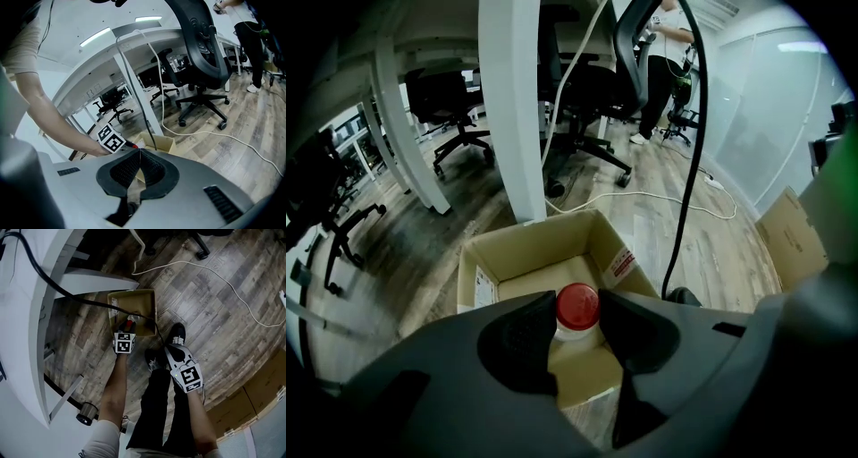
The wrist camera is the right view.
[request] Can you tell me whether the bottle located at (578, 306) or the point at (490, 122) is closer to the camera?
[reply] The bottle located at (578, 306), by the look of it.
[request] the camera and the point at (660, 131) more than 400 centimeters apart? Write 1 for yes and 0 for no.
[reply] 0
